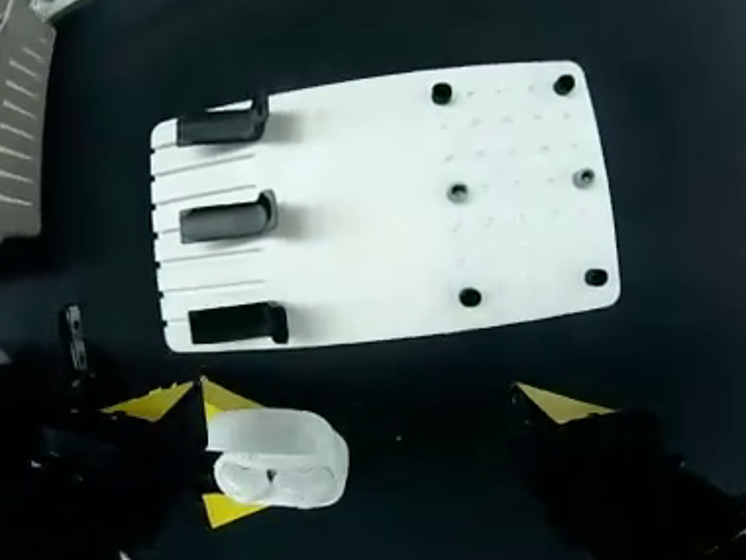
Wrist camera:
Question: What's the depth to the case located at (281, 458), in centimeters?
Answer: 12.3 centimeters.

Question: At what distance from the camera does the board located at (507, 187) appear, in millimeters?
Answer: Approximately 233 millimeters.

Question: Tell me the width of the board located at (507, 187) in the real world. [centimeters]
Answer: Probably around 16.0 centimeters.

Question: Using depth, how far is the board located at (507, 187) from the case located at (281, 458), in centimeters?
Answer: About 18.9 centimeters apart.

